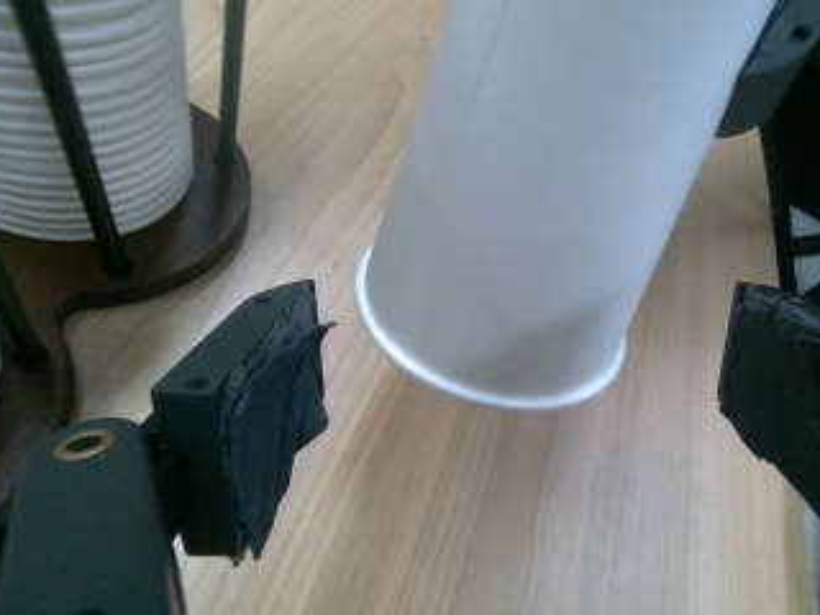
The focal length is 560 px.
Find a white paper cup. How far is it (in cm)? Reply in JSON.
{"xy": [577, 96], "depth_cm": 9.2}
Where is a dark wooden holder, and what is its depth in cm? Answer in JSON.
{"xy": [65, 285], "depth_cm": 17.4}
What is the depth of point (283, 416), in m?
0.08
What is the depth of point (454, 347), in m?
0.12
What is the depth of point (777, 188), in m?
0.39
